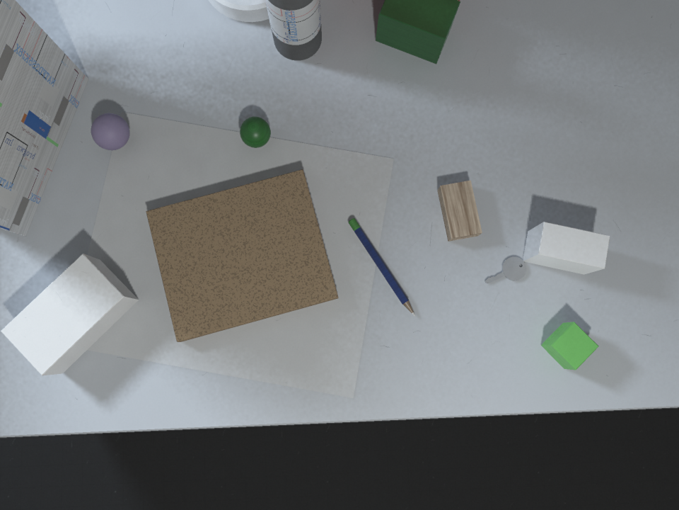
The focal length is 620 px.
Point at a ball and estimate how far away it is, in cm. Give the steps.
Pixel: (254, 132)
Edge pixels: (241, 125), (269, 139)
Apparent span = √((269 − 241)² + (139 − 125)²) = 31 px
True span ≈ 3.5 cm
Distance from the camera = focal length × true span ÷ apparent span = 620 × 3.5 ÷ 31 = 70.0 cm
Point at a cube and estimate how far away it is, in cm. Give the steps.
Pixel: (569, 346)
Edge pixels: (555, 330), (584, 360)
Apparent span = √((584 − 555)² + (360 − 330)²) = 42 px
True span ≈ 4.4 cm
Distance from the camera = focal length × true span ÷ apparent span = 620 × 4.4 ÷ 42 = 65.0 cm
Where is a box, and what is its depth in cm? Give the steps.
Pixel: (69, 316)
Edge pixels: (44, 289), (94, 341)
Apparent span = √((94 − 44)² + (341 − 289)²) = 72 px
True span ≈ 7.8 cm
Distance from the camera = focal length × true span ÷ apparent span = 620 × 7.8 ÷ 72 = 67.2 cm
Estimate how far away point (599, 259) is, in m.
0.666
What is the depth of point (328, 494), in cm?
154.4
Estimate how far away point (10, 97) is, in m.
0.620
